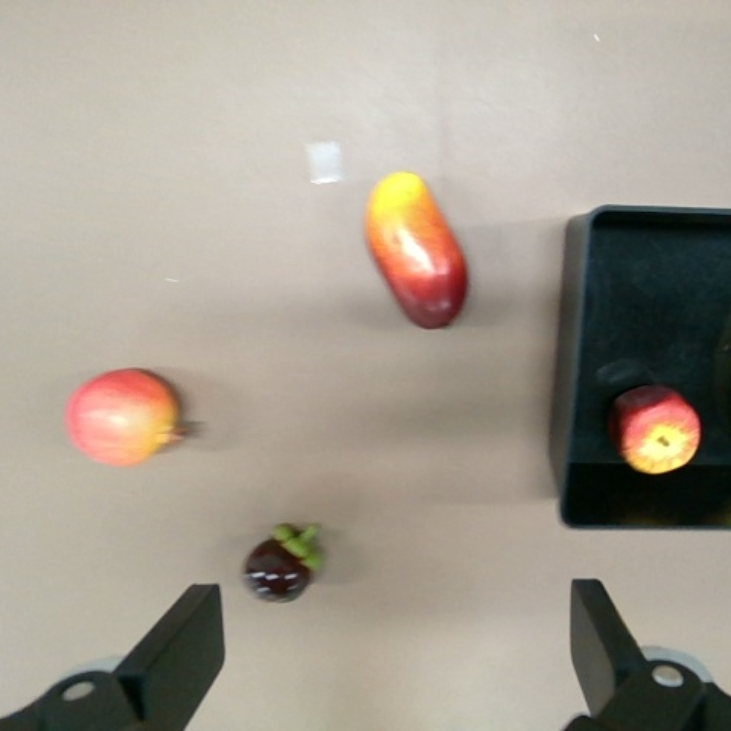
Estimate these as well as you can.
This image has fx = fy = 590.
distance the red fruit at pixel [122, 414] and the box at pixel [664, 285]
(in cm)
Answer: The distance is about 45.6cm.
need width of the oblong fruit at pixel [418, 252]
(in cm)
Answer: Roughly 6.1cm.
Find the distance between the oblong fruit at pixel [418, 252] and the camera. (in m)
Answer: About 0.439m from the camera.
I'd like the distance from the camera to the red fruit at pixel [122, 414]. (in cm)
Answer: Roughly 46.2cm from the viewpoint.
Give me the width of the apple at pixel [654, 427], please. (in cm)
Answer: Close to 7.2cm.
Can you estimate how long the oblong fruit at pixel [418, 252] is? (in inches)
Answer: I'd say 4.7in.
